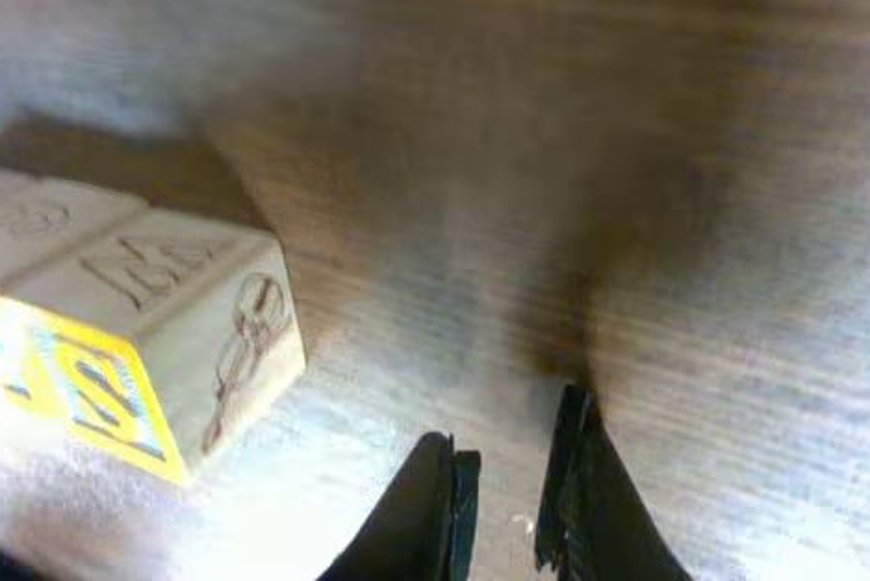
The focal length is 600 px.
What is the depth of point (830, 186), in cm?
6.4
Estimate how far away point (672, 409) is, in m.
0.087
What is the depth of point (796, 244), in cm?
6.9
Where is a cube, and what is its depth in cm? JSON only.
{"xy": [154, 318], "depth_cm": 8.4}
